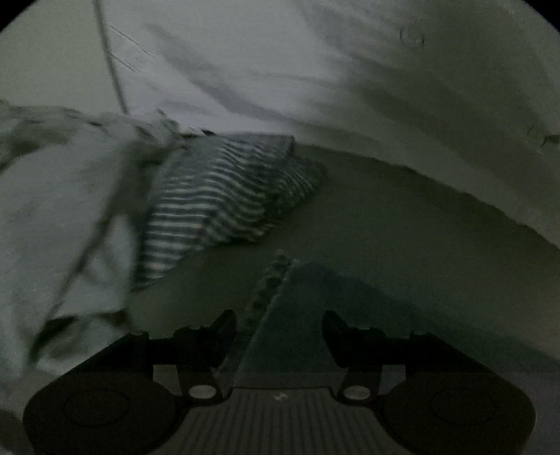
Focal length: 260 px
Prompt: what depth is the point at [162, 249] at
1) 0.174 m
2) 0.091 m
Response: 1) 0.174 m

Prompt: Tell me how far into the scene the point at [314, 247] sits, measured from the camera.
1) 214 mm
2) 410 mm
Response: 1) 214 mm

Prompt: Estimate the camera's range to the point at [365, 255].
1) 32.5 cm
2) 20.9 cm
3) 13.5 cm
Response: 2) 20.9 cm

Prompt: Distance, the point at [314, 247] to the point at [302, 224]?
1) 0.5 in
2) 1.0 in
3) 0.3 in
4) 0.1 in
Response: 2) 1.0 in

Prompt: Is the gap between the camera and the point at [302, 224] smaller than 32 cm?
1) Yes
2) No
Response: 1) Yes

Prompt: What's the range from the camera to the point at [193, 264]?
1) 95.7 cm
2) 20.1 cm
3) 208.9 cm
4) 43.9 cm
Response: 2) 20.1 cm

